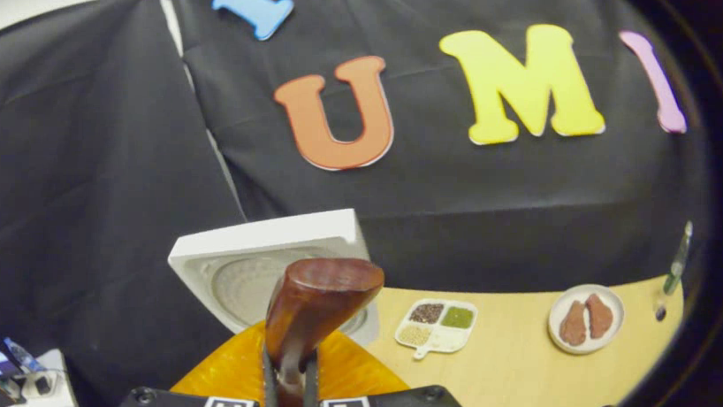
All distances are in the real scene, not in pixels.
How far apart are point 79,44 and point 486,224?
4.997 feet

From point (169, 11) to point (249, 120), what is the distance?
58.1 cm

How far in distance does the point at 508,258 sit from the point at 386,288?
351 millimetres

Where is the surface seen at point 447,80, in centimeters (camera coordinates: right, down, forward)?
(22.5, -32.7, 60.7)

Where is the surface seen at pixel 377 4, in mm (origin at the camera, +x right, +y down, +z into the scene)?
(89, -572, 567)

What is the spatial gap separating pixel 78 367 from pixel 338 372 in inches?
52.49

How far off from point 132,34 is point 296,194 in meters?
0.867

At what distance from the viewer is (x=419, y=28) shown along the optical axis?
572 mm

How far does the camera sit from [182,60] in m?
0.652

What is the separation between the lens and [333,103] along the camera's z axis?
0.703 m

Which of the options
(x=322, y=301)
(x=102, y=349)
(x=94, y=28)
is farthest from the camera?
(x=102, y=349)

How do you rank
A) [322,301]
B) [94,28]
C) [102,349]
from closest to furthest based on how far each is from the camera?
[322,301], [94,28], [102,349]

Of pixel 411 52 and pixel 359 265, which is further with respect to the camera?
pixel 411 52

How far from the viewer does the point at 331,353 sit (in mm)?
103

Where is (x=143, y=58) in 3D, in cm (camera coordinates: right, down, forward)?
(-64.5, -54.8, 59.6)

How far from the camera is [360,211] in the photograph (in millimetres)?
799

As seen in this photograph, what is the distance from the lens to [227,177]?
2.672 ft

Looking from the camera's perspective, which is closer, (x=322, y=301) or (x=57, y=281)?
(x=322, y=301)

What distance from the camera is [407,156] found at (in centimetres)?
70.7

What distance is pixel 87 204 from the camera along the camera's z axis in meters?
0.640

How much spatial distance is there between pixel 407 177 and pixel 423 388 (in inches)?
26.54

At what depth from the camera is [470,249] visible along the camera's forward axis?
0.713 metres

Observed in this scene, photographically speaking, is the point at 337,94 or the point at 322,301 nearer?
the point at 322,301
